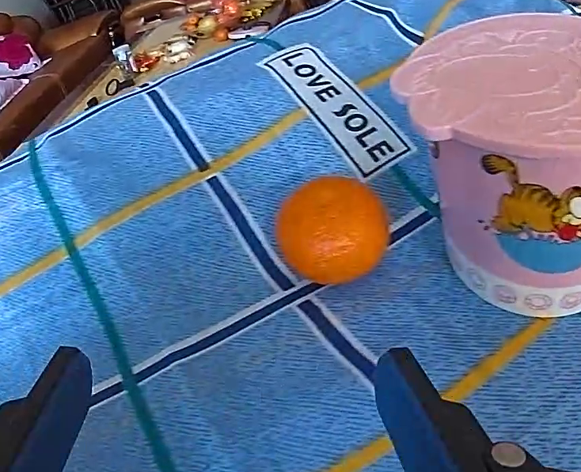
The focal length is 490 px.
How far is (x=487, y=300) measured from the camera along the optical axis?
0.18 meters

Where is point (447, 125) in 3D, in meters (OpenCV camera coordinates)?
(0.046, -0.031, 0.132)

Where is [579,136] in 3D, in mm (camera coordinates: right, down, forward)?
(79, -26, 113)

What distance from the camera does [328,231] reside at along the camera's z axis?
0.623 ft

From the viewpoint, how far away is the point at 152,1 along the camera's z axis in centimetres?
279.9

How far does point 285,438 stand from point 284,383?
23 millimetres

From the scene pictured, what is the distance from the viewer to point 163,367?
0.19 meters

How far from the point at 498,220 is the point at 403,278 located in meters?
0.06

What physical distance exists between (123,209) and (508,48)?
183mm

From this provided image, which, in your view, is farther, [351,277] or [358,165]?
[358,165]

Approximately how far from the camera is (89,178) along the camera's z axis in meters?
0.23

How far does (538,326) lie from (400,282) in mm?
60

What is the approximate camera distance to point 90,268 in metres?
0.22

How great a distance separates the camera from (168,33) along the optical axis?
187.7 cm

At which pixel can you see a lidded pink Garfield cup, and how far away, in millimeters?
(542,172), 123 millimeters

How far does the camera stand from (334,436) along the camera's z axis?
5.88 inches

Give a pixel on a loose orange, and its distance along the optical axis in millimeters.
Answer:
(332, 229), 190 millimeters

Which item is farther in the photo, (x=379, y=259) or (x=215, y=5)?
(x=215, y=5)

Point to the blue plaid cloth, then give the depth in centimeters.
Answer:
(146, 354), 19.2 centimeters

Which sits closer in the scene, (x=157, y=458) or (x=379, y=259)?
(x=157, y=458)
